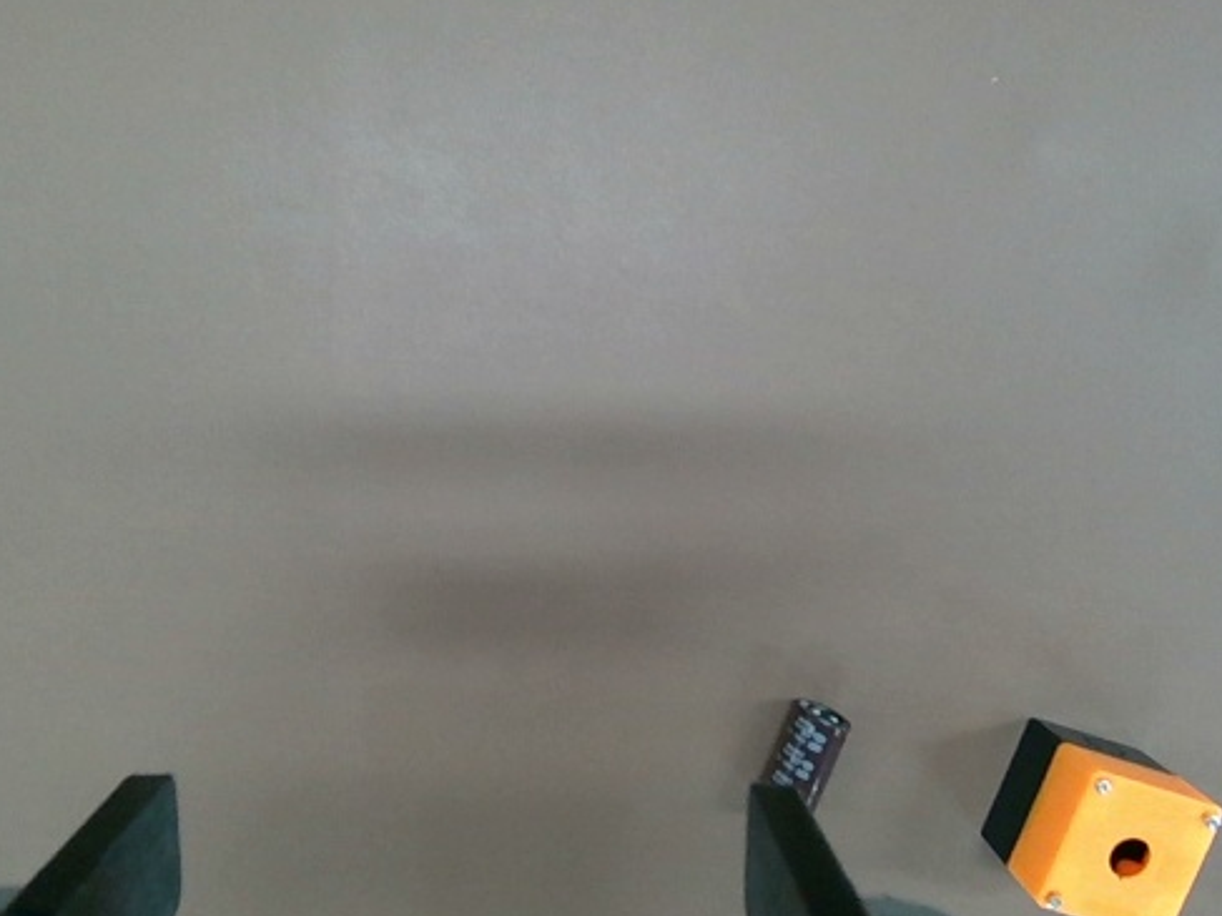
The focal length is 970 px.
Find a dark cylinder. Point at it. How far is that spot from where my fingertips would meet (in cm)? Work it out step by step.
Where the fingertips would meet: pixel (471, 806), depth ≈ 16.4 cm
Dark cylinder: pixel (814, 749), depth ≈ 50.9 cm
Forward = object depth - fingertip depth = 50.9 - 16.4 = 34.5 cm
Right of the fingertips ≈ 15.7 cm
Down from the fingertips ≈ 9.6 cm
Distance = sqrt(forward^2 + right^2 + down^2) = sqrt(34.5^2 + 15.7^2 + 9.6^2) = 39.1 cm
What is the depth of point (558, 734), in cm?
53.2
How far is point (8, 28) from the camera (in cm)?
47.0
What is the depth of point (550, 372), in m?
0.500
